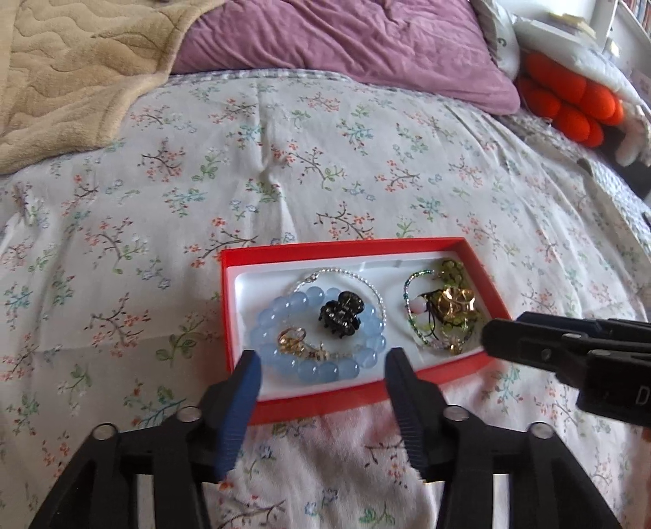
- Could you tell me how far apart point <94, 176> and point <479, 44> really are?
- 30.6 inches
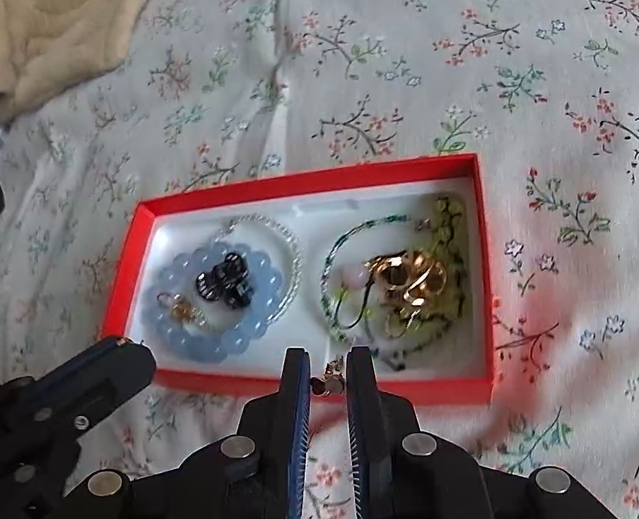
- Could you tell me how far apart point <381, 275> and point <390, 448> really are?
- 4.2 inches
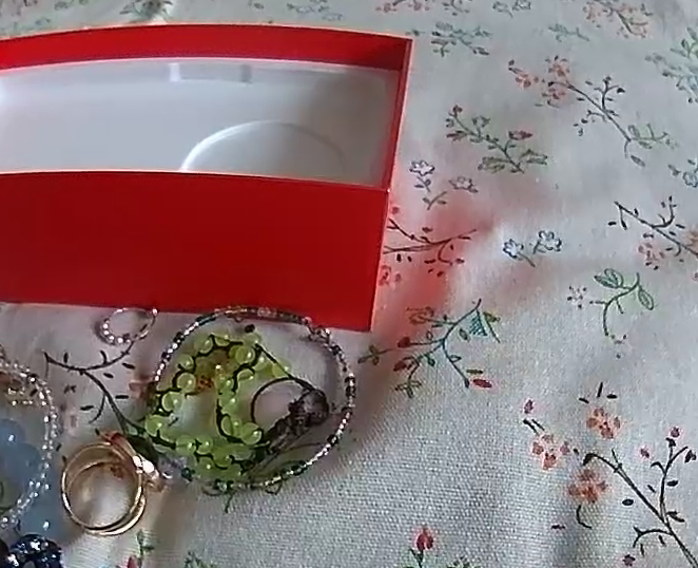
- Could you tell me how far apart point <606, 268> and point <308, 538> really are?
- 5.8 inches
